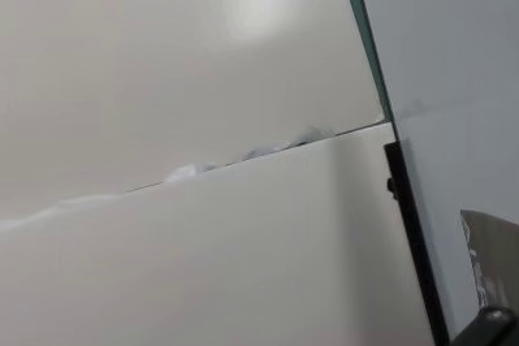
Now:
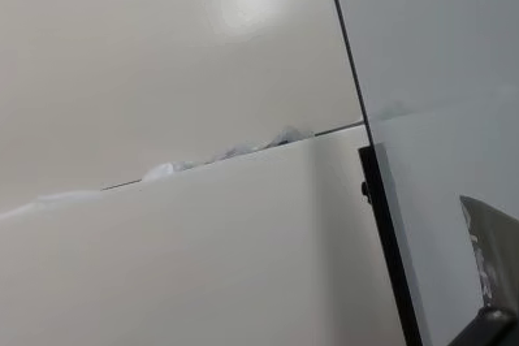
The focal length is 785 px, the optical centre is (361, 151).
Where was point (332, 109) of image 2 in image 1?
[350, 110]
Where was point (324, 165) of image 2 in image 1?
[346, 164]
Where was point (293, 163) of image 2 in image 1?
[314, 163]
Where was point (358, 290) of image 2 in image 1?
[382, 288]
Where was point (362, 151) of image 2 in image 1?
[387, 147]
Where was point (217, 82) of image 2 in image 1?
[236, 85]
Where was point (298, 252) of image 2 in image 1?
[322, 251]
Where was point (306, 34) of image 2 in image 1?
[322, 36]
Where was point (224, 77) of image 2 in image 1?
[242, 80]
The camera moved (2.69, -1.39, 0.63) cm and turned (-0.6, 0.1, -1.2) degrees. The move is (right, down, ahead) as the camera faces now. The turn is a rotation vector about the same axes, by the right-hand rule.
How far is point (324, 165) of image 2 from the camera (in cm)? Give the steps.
In image 1: (346, 164)
Lens distortion: small
Without the rotation = (346, 164) rotated by (0.6, -0.1, 1.2) degrees = (344, 155)
Parallax in x = 344 - 324 = 20 px
Pixels from centre = 344 - 361 = -17 px
Depth = (focal length * move right - pixels from centre * move ahead) / parallax = (785 * 2.69 - (-17) * 0.63) / 20 = (2111.65 - (-10.71)) / 20 = 2122.36 / 20 = 106.1 cm
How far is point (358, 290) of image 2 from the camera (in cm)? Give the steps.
In image 1: (382, 288)
Lens distortion: small
Without the rotation = (382, 288) rotated by (0.6, -0.1, 1.2) degrees = (378, 280)
Parallax in x = 378 - 358 = 20 px
Pixels from centre = 378 - 361 = 17 px
Depth = (focal length * move right - pixels from centre * move ahead) / parallax = (785 * 2.69 - 17 * 0.63) / 20 = (2111.65 - 10.71) / 20 = 2100.94 / 20 = 105.0 cm
